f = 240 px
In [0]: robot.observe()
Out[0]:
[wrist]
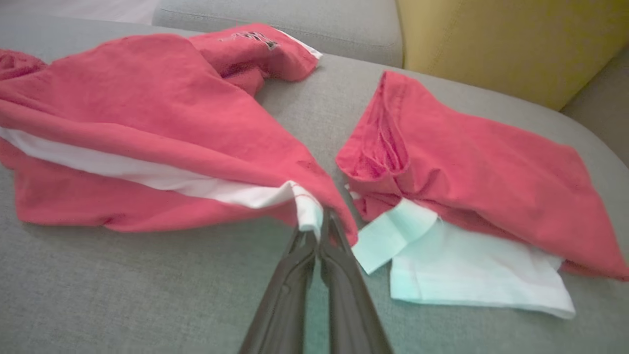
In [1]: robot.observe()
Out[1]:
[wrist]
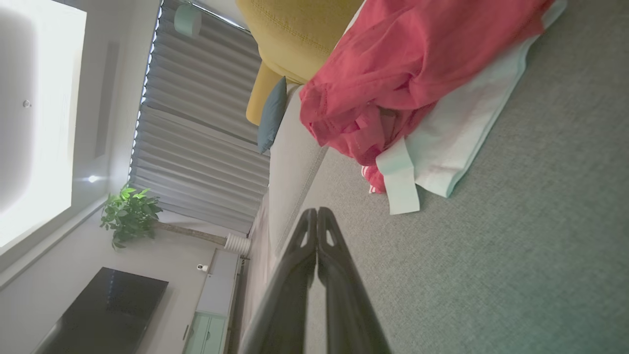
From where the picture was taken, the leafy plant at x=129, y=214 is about 122.2 in away.
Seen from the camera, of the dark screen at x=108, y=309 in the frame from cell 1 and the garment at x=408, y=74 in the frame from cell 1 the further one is the dark screen.
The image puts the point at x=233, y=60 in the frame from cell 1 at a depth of 131.4 in.
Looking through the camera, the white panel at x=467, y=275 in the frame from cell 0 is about 6.4 in away.
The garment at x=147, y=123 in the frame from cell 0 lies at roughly 5.6 in from the camera.
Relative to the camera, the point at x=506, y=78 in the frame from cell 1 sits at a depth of 5.7 in.
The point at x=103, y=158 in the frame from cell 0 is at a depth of 5.1 in.
